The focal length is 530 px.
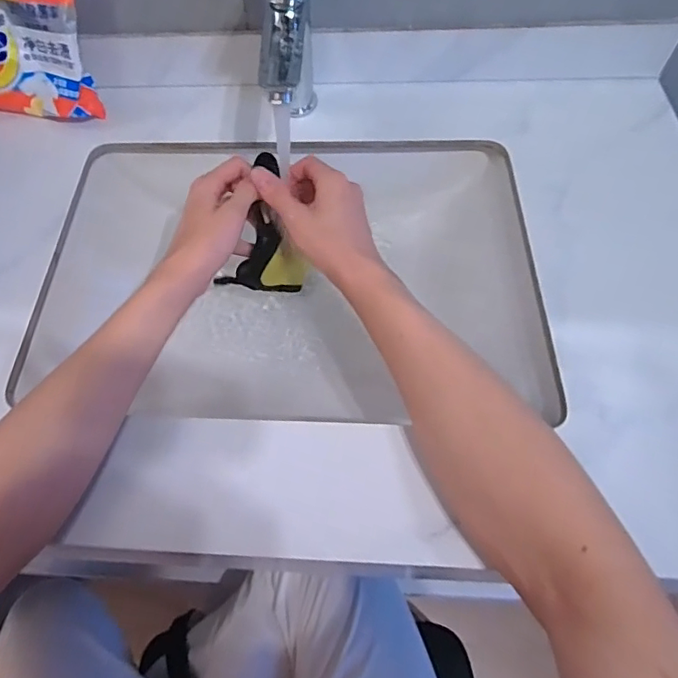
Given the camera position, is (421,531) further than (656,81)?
No

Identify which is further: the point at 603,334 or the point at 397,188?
the point at 397,188

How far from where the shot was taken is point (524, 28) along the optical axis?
548mm

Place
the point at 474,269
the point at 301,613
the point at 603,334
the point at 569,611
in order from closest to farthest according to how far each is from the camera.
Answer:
the point at 569,611 < the point at 603,334 < the point at 474,269 < the point at 301,613

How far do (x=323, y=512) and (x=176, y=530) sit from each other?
0.346 ft

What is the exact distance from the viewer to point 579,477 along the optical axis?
34.4 cm

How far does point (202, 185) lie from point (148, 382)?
0.196 meters

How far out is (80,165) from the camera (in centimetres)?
52.3

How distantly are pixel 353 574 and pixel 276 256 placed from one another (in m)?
0.356

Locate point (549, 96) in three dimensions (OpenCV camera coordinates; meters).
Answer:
(0.224, -0.263, 0.570)

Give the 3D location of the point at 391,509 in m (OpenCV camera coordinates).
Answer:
(0.034, 0.115, 0.393)

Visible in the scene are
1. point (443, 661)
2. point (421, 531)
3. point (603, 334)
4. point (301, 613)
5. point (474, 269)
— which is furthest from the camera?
point (443, 661)

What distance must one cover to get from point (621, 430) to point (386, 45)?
44.0 cm

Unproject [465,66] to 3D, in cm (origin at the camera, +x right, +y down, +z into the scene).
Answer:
(13.8, -30.3, 57.2)

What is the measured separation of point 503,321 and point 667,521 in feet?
0.623

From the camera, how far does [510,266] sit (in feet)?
1.687

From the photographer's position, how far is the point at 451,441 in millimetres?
362

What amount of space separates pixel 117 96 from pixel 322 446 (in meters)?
0.463

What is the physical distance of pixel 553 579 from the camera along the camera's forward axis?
0.322 metres

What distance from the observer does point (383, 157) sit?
0.614 metres

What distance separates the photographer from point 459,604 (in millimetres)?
914

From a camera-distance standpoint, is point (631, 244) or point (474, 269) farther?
point (474, 269)

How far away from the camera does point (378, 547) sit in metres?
0.385
